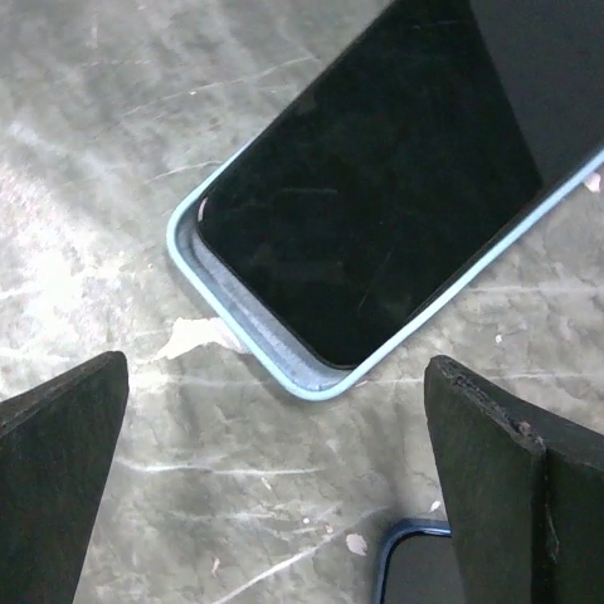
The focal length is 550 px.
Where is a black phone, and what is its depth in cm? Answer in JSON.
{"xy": [481, 93], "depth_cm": 16.2}
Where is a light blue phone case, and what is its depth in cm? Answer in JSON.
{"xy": [311, 380], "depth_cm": 17.5}
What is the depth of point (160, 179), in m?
0.18
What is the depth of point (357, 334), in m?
0.17
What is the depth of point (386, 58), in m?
0.16
